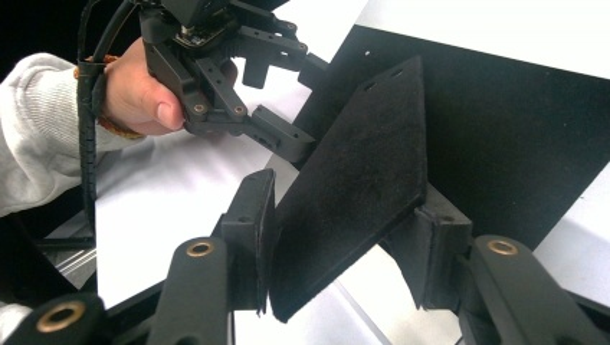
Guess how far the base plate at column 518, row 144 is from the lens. Estimated at 10.4 cm.
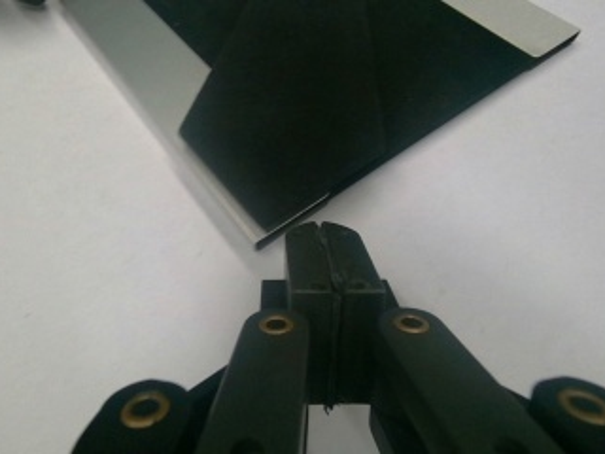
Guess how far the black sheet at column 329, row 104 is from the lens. Estimated at 15.1 cm.
